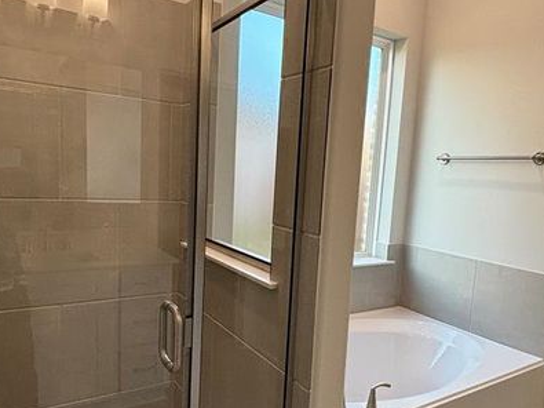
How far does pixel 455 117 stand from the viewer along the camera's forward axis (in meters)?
2.57

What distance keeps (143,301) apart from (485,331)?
1.77 meters

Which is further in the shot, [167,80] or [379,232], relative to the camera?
[379,232]

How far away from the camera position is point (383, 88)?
2832mm

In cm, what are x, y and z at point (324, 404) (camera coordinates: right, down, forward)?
(15, 56, 122)

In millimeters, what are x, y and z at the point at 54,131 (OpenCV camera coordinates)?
(-781, -254, 1762)

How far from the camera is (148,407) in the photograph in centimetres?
188

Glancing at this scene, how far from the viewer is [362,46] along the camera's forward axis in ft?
3.88

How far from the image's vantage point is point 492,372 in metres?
1.92

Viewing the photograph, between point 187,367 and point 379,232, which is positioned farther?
point 379,232

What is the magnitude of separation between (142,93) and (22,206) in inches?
23.8

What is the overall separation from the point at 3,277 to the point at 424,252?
7.08 ft

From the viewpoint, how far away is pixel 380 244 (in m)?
2.90

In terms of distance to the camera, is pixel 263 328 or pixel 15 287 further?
pixel 15 287

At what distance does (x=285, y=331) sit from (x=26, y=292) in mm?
1060

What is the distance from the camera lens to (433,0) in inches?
107

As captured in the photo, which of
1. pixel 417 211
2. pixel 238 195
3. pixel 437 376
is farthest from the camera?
pixel 417 211

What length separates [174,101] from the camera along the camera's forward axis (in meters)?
1.75

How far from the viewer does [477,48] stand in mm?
2464

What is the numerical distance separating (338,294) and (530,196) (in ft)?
4.87

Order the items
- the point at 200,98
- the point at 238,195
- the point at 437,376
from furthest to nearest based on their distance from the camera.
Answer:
1. the point at 437,376
2. the point at 238,195
3. the point at 200,98

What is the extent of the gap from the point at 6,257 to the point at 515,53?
8.04ft

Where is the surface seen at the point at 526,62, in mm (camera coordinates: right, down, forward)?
(1276, -694, 2203)
